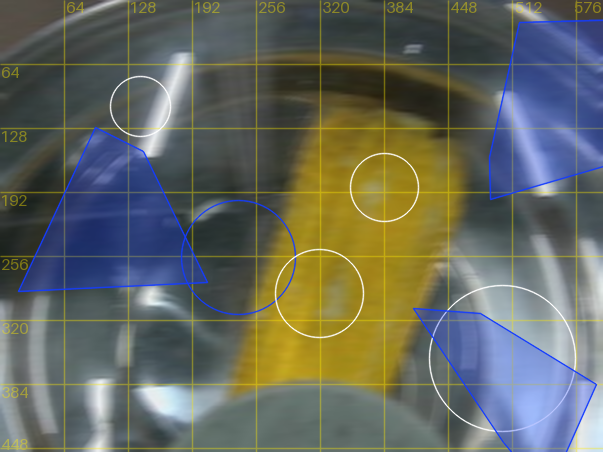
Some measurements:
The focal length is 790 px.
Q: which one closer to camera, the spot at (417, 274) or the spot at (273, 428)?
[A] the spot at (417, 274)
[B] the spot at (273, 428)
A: B
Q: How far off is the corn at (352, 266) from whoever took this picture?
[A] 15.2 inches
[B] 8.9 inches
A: B
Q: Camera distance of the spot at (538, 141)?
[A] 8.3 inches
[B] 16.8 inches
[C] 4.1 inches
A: A
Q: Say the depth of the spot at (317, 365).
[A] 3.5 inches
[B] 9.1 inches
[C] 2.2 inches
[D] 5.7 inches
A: B
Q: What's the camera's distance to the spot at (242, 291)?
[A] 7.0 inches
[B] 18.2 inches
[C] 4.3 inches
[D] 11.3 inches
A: D
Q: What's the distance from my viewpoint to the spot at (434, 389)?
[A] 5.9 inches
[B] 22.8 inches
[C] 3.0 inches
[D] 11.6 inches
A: D
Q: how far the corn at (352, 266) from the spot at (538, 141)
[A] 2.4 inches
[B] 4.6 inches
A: A
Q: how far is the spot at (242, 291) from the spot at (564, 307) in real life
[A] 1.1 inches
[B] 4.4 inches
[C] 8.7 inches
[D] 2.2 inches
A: B
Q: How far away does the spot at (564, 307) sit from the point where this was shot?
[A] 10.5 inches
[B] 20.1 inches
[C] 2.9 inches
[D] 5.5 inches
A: A
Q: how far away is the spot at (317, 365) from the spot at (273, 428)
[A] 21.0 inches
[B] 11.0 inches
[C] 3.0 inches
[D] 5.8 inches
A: C
